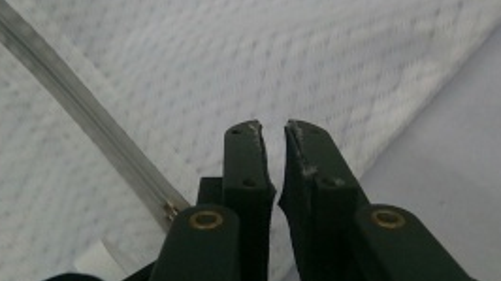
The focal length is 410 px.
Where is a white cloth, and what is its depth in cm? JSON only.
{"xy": [221, 21], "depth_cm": 16.9}
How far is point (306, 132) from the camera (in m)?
0.09
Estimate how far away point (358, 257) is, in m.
0.06
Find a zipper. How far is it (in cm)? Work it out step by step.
Location: (14, 31)
Endpoints: (40, 82), (63, 62)
Size in the image = √((63 − 40)² + (82 − 62)²) = 30 px
Physical size ≈ 1.3 cm
Depth = focal length × physical size ÷ size in the image = 410 × 1.3 ÷ 30 = 17.8 cm
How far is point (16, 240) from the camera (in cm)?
15.2
